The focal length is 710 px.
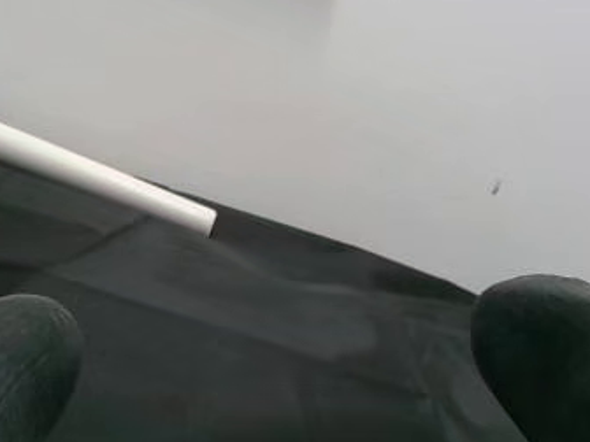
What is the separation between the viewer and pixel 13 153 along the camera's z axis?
53.1 cm

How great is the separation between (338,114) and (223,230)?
0.496 ft

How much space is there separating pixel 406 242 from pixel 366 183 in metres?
0.07

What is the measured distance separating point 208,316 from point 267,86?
0.29m

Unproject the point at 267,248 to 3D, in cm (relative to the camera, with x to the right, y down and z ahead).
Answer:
(-2.2, 2.1, 56.4)

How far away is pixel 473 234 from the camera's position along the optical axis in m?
0.65

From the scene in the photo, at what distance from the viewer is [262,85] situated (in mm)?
622

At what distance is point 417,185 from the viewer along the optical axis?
25.21 inches

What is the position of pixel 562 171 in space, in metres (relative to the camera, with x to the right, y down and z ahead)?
(0.228, -0.043, 0.642)

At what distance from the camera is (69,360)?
0.09 m

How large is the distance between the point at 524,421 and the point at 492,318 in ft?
0.04

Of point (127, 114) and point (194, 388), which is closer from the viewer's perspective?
point (194, 388)

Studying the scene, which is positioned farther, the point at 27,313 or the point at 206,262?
the point at 206,262

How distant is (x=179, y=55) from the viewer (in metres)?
0.62

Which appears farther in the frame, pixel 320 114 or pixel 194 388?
pixel 320 114

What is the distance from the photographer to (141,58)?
0.62 meters

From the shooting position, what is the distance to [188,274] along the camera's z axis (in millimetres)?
448

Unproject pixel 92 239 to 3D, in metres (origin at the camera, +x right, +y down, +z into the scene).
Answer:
(-0.131, 0.012, 0.451)

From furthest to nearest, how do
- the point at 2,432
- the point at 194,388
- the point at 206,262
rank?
the point at 206,262 > the point at 194,388 > the point at 2,432

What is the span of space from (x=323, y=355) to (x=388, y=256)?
0.880 ft

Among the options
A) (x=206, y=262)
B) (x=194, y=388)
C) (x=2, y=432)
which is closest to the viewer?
(x=2, y=432)

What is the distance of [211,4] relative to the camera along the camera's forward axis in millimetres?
614

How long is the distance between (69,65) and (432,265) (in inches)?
14.49
